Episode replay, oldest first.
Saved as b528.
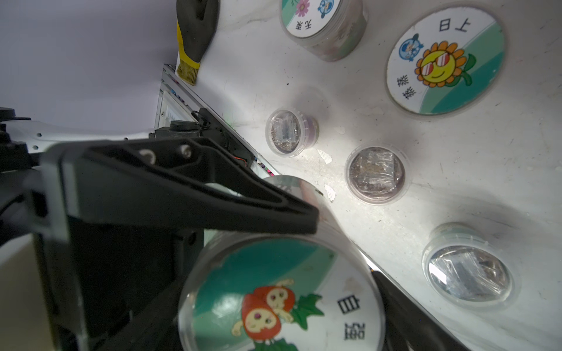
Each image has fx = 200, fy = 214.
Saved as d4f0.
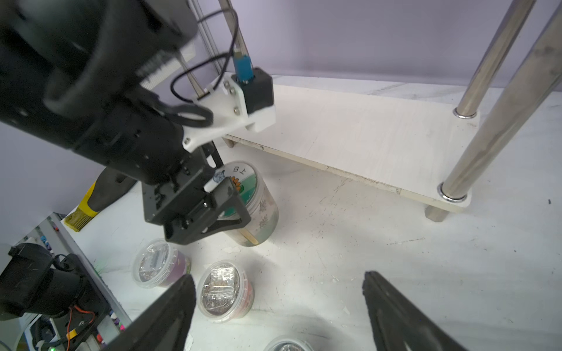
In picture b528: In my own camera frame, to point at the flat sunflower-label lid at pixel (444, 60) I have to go up.
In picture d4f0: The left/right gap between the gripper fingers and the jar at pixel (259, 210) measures 2.4 centimetres left.
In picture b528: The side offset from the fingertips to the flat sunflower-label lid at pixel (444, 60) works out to 13.4 centimetres right.
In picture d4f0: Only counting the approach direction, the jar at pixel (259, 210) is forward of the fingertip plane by 13.5 centimetres.
